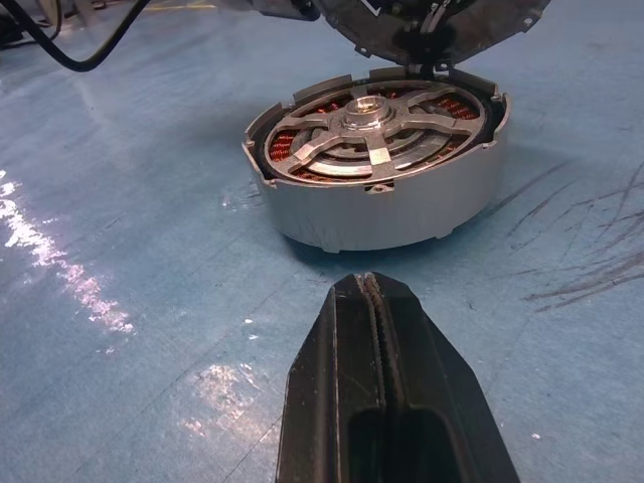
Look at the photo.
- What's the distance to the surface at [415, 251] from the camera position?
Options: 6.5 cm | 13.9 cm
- 13.9 cm
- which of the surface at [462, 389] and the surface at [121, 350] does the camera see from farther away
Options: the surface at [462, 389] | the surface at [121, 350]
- the surface at [121, 350]
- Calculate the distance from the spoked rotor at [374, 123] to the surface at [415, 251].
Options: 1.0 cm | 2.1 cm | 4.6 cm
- 4.6 cm
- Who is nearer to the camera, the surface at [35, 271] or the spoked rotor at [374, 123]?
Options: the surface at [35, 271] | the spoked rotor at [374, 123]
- the spoked rotor at [374, 123]
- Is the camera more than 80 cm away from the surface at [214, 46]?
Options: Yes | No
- No
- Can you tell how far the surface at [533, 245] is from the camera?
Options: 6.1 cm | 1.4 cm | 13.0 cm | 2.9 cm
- 13.0 cm
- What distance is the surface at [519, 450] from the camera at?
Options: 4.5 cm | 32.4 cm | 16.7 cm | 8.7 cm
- 8.7 cm
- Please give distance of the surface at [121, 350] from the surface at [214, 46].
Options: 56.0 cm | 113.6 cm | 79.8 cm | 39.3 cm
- 39.3 cm
